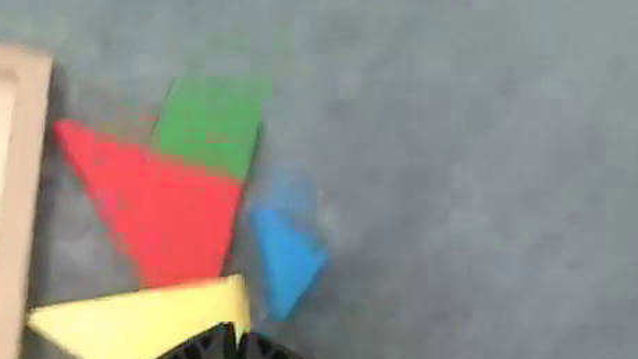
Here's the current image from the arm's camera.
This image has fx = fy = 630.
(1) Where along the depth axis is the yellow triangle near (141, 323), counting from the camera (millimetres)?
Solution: 205 millimetres
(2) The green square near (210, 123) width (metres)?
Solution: 0.040 metres
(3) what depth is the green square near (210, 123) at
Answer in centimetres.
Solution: 24.3 centimetres
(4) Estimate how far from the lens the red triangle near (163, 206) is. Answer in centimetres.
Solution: 22.2 centimetres
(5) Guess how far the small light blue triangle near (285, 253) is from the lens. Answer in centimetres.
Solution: 23.0 centimetres
